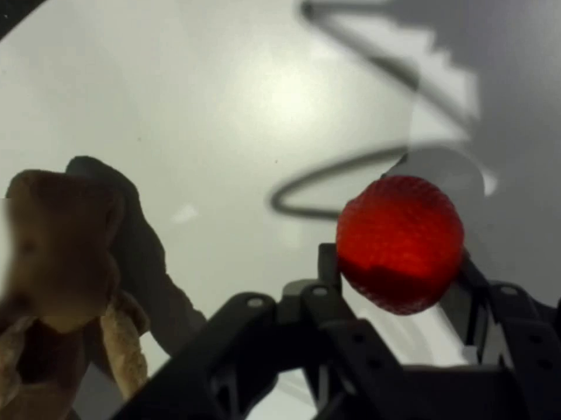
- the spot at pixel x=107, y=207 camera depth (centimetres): 21.4
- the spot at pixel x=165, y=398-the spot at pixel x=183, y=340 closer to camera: spot at pixel x=165, y=398
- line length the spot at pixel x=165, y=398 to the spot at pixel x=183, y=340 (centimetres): 17.3
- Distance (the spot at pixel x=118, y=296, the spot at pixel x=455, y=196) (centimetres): 16.5
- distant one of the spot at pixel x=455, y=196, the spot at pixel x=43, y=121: spot at pixel x=43, y=121
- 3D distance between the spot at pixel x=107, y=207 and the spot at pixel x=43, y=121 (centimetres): 6.0
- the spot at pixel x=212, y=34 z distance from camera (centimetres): 19.1
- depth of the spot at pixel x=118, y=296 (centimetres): 21.3
